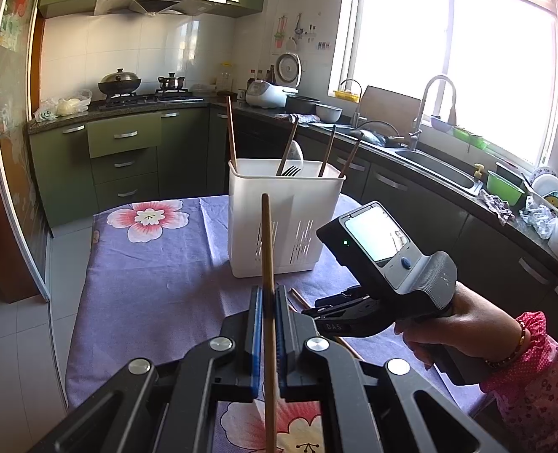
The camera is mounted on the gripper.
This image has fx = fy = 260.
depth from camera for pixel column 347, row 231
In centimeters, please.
roughly 20.8 cm
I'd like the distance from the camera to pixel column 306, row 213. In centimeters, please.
roughly 33.2 cm
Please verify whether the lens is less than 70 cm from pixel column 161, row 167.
no
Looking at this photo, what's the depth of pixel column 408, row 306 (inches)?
roughly 7.1 in
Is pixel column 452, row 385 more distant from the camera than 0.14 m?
yes
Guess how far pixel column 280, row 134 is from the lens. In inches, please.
roughly 48.3 in
